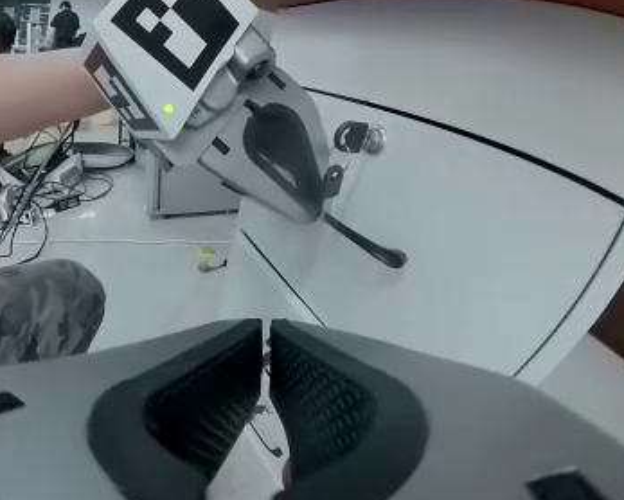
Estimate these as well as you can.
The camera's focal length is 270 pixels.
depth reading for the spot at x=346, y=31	175 millimetres
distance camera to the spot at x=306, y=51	211 millimetres
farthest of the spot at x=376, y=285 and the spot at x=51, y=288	the spot at x=51, y=288
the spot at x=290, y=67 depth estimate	233 millimetres
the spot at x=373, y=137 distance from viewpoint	181 millimetres
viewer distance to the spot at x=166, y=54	97 millimetres
